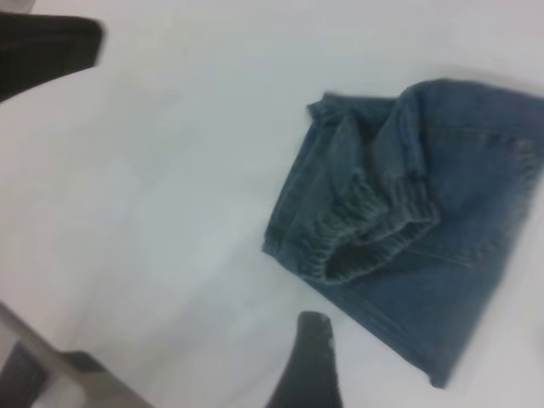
| foreground pick, the surface at x=306, y=73 vs the surface at x=538, y=143 | surface at x=538, y=143 |
| farther of the surface at x=528, y=165 and the surface at x=190, y=153 | surface at x=190, y=153 |
| the surface at x=157, y=289 observed depth (mm) | 653 |
| more distant of the surface at x=427, y=205 / the surface at x=206, y=116 | surface at x=206, y=116 |
| Distance (the surface at x=306, y=73, the surface at x=157, y=289) (mm) | 321 |
